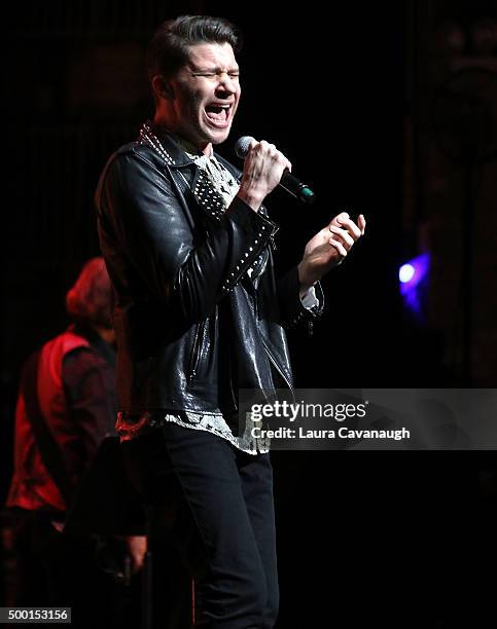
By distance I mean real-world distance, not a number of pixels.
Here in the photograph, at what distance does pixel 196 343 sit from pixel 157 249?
0.27 m

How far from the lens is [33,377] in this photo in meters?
9.09

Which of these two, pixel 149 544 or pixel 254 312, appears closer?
pixel 254 312

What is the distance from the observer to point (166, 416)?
4.75 meters

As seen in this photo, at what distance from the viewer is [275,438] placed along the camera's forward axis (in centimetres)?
591

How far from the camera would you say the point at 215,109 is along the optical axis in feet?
16.9

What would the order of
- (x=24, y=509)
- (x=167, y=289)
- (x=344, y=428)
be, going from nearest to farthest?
(x=167, y=289) < (x=344, y=428) < (x=24, y=509)

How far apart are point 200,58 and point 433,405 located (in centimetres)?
191

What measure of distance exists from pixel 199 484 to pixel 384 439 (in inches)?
75.8

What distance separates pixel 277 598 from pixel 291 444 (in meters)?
1.33

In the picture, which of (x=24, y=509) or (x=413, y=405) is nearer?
(x=413, y=405)

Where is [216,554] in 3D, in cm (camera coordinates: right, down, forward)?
(-6, 45, 462)

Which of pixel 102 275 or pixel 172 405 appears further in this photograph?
pixel 102 275

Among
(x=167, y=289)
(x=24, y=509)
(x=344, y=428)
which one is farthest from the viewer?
(x=24, y=509)

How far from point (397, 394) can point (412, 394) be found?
108 millimetres

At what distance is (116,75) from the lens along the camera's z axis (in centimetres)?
1523

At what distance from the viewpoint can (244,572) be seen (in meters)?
4.64

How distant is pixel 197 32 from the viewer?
16.8 ft

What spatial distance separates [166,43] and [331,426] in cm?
153

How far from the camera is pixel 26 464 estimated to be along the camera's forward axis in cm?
891

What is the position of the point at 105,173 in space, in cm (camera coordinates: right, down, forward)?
(-29, -29, 503)

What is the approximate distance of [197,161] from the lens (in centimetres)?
522

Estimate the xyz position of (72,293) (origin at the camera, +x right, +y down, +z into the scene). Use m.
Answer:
(-0.67, -0.08, 9.36)
